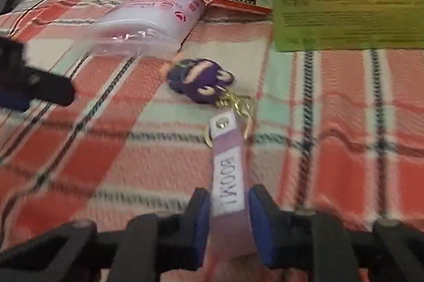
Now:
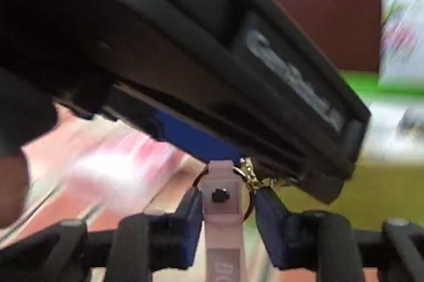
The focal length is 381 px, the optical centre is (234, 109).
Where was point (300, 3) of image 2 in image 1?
out of view
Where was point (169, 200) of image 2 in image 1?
[200, 39]
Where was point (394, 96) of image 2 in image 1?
out of view
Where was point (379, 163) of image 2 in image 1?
out of view
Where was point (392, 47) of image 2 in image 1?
out of view
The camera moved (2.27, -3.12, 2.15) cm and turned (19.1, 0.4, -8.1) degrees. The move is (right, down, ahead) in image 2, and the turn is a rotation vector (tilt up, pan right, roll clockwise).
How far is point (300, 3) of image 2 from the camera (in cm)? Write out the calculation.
Same point in image 1: out of view, so can't triangulate
Depth by eye ≈ 49.9 cm
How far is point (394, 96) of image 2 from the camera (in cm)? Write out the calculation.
Same point in image 1: out of view, so can't triangulate
Depth by eye ≈ 41.8 cm
